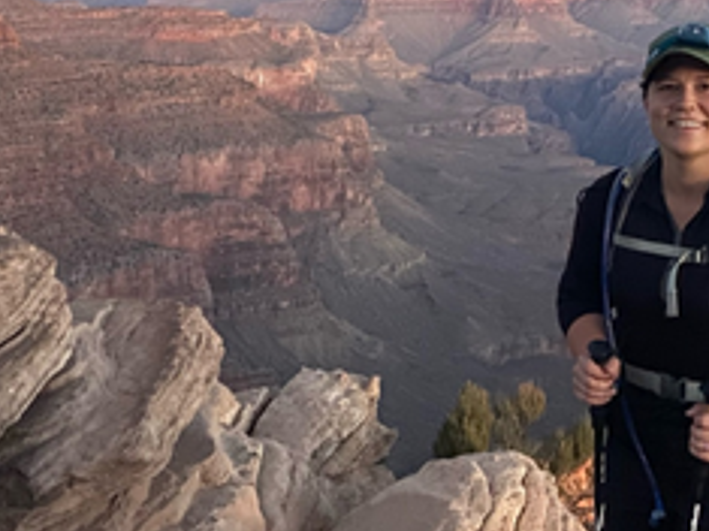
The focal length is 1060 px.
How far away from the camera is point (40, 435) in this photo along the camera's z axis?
823cm

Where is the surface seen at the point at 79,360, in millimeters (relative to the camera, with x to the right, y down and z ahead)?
(-2200, 761, 8841)

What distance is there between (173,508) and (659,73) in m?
6.54

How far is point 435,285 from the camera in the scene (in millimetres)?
74506

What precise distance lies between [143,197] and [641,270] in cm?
5975

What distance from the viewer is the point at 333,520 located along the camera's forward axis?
11.7m

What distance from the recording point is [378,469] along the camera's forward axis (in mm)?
15763

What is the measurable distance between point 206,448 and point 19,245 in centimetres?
273

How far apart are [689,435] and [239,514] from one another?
246 inches

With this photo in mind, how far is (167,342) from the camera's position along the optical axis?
940 cm

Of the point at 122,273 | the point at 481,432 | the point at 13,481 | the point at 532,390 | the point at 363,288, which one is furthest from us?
the point at 363,288

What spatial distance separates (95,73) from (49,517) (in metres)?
65.1

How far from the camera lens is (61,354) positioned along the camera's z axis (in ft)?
27.4

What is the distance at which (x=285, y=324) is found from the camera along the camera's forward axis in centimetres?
6070

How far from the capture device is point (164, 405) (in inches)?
346

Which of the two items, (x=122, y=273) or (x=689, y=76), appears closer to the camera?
(x=689, y=76)

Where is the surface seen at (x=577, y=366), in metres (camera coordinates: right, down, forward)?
(0.94, 0.42, 4.37)

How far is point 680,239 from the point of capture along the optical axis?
4.19 m

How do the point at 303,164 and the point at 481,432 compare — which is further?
the point at 303,164

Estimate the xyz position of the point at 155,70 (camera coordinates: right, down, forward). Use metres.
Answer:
(-13.80, -13.68, 75.23)

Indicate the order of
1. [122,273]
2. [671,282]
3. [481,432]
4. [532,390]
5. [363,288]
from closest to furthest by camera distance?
1. [671,282]
2. [481,432]
3. [532,390]
4. [122,273]
5. [363,288]

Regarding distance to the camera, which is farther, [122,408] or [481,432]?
[481,432]

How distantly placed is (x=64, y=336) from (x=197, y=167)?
210 ft
